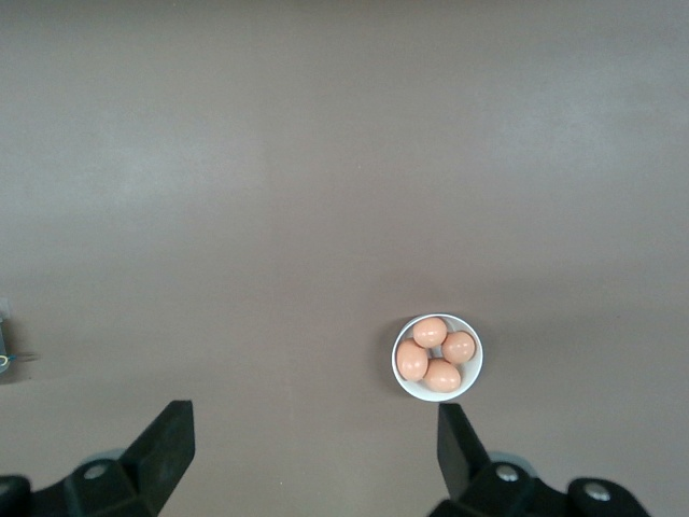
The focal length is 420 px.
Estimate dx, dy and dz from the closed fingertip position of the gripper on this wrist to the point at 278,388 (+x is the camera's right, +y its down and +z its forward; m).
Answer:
(-0.086, 0.121, 0.424)

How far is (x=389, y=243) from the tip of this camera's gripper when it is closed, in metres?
0.411

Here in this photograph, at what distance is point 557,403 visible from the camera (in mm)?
594

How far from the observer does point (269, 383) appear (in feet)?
1.926

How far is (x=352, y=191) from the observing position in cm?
55.1

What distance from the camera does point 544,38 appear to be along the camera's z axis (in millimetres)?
527

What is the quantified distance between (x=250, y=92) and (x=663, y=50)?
0.533m

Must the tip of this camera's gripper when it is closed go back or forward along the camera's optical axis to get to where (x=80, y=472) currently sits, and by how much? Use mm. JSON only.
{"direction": "back", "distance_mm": 59}

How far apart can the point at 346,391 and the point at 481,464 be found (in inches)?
19.53

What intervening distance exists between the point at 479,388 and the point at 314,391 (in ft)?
0.767

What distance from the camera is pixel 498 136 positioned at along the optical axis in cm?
54.3

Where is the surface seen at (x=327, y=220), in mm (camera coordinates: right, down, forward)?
(-26, -53, 556)

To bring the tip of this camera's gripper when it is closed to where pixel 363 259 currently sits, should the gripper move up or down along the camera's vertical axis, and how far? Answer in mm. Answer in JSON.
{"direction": "up", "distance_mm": 61}

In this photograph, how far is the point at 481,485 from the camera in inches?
3.98

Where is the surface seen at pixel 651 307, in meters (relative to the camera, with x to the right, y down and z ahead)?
(0.426, 0.066, 0.576)

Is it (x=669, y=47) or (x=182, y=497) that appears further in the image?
(x=182, y=497)

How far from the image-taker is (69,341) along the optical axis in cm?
57.7

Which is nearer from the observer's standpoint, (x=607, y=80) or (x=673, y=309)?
(x=607, y=80)

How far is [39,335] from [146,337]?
0.151 meters

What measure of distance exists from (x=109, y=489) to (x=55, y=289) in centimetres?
57.9

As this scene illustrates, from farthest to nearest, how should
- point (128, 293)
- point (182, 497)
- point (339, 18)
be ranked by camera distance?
point (182, 497) > point (128, 293) > point (339, 18)

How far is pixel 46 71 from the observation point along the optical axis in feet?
1.725

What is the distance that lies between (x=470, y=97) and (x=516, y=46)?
84mm

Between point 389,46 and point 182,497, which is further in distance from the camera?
point 182,497

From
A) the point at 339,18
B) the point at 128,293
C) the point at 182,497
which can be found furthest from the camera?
the point at 182,497

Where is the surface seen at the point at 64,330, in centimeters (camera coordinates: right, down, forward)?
(-39.4, 9.7, 57.4)

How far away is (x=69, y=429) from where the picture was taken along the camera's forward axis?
594mm
